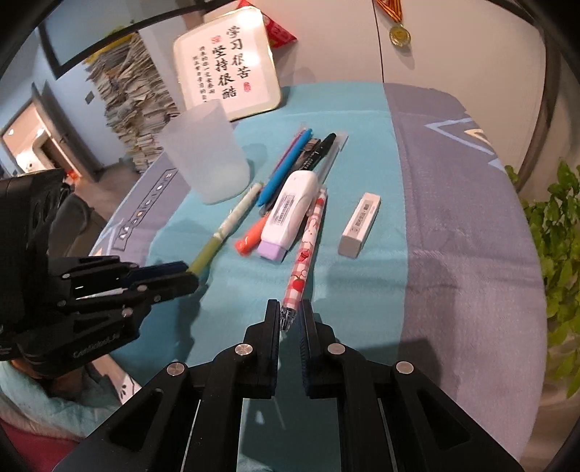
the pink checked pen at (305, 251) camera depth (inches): 6
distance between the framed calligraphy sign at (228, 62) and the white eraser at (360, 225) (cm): 39
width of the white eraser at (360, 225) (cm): 2
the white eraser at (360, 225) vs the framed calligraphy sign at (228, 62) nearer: white eraser
